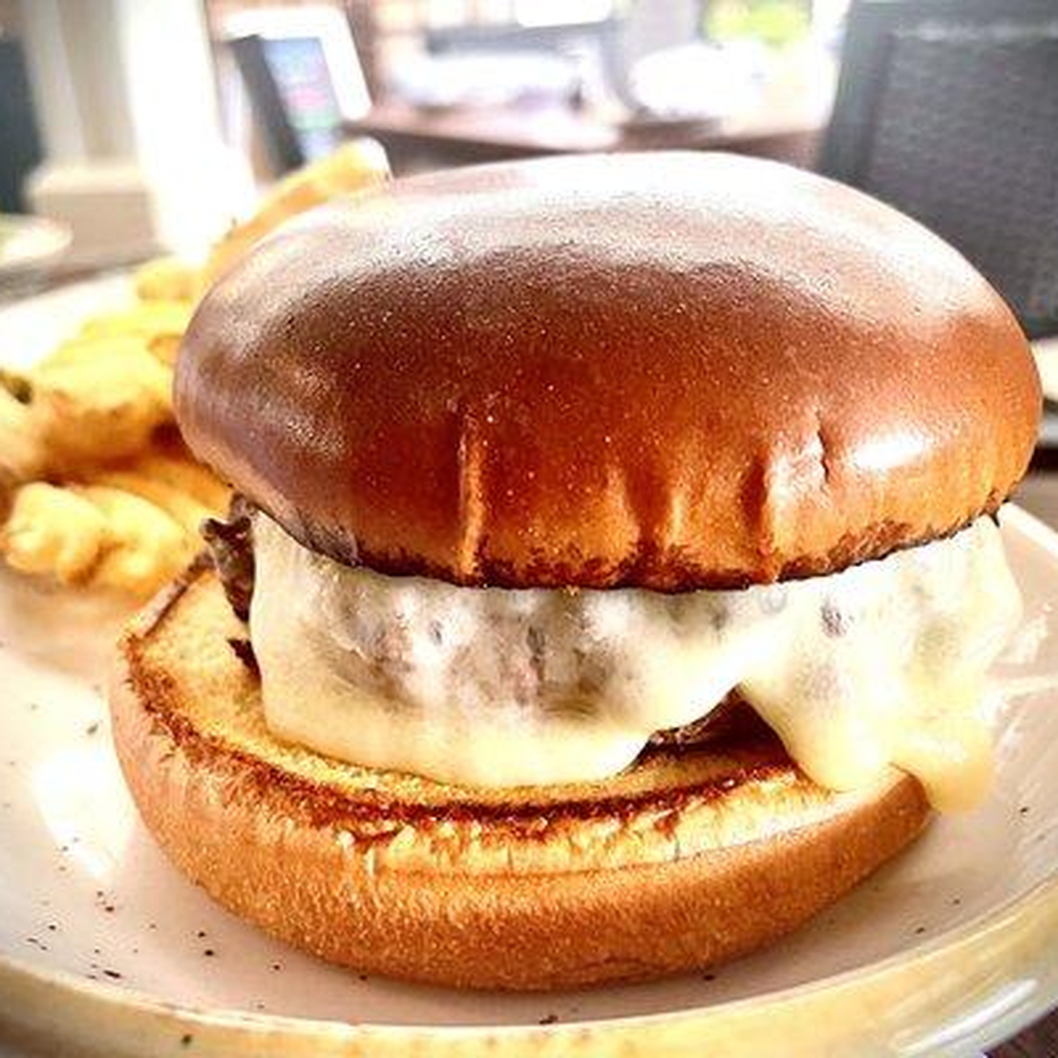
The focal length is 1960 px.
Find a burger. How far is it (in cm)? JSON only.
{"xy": [580, 567], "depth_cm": 24.4}
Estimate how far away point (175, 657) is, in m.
0.293
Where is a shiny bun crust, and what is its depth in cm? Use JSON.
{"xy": [612, 376], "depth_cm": 24.1}
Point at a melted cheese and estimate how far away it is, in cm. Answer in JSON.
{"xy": [638, 665], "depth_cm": 25.7}
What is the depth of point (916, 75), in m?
0.522
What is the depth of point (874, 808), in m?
0.264
